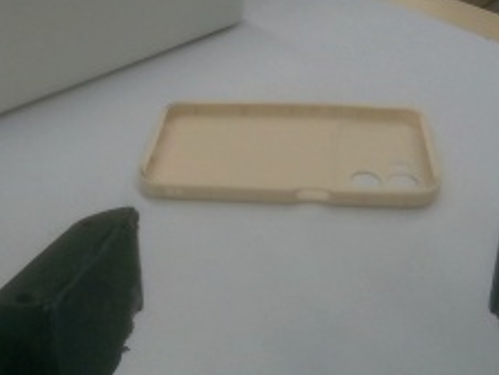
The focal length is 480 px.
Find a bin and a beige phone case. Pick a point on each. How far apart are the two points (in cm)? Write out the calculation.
Bin: at (27, 14), depth: about 29.4 cm
Beige phone case: at (268, 155), depth: about 29.1 cm
Offset in the image plane: about 17.3 cm
Depth offset = 29.4 - 29.1 = 0.3 cm
Distance = sqrt(offset in the image plane^2 + depth offset^2) = sqrt(17.3^2 + 0.3^2) = 17.3 cm
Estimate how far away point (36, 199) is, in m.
0.27
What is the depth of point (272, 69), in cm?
36.1
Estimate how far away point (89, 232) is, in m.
0.08
